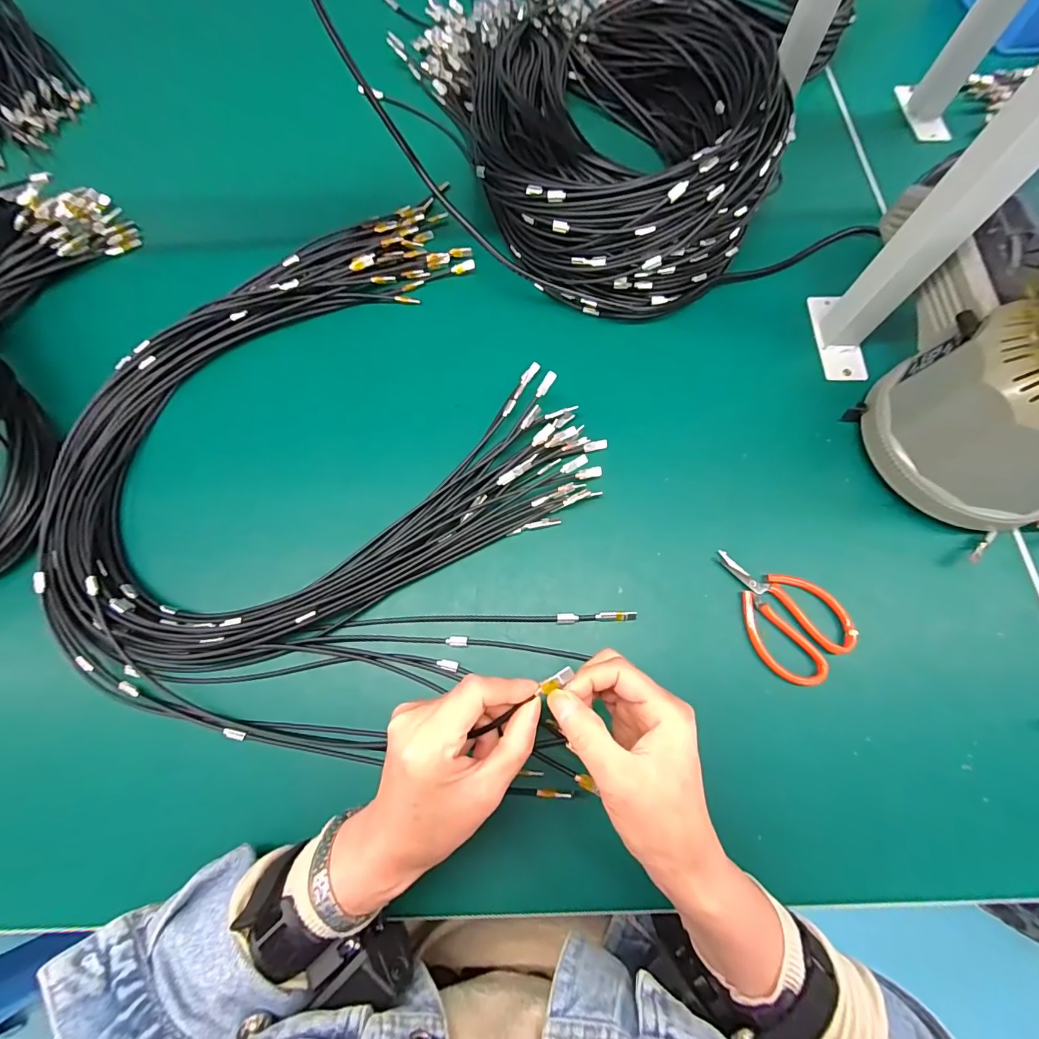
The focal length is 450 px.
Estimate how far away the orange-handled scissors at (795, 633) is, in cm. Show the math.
Opposite edges: (718, 549), (831, 655)
Real span parallel to the image plane ≈ 12.4 cm
Span in pixels = √((831 - 718)² + (655 - 549)²) = 155 px
Distance = focal length × real span / span in pixels = 450 × 12.4 / 155 = 36.0 cm
